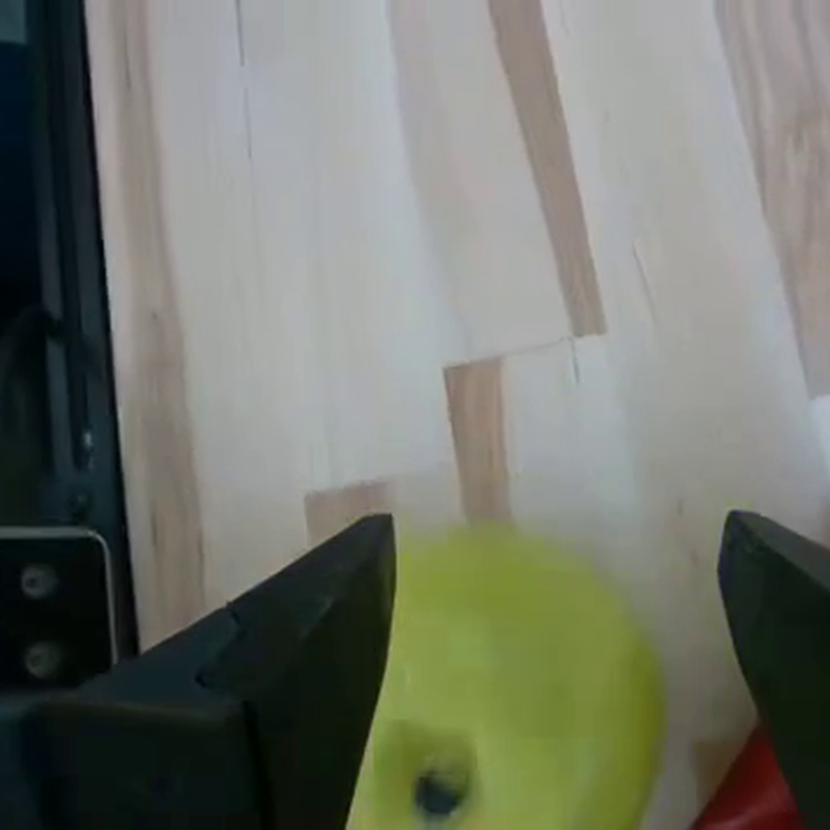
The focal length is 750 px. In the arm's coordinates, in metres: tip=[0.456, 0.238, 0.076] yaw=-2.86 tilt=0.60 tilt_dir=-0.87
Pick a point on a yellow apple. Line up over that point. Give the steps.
Yellow apple: at (496, 678)
Spot straight below the gripper: (615, 551)
Offset right in the image ≈ -0.028 m
Offset up in the image ≈ -0.029 m
Image right, in the arm's axes = (cos(yaw), sin(yaw)) = (cos(-2.86), sin(-2.86)) = (-0.961, -0.278)
Image up, in the arm's axes = (-sin(yaw), cos(yaw)) = (0.278, -0.961)
Move = offset right · image right + offset up · image up = -0.028 · (-0.961, -0.278) + (-0.029) · (0.278, -0.961) = (0.019, 0.036) m
New position = tip + move = (0.456, 0.238) + (0.019, 0.036) = (0.475, 0.274) m
Length of the move = √(0.019² + 0.036²) = 0.041 m
Already lined up (within 0.02 m)? 0.041 ≥ 0.02, so no
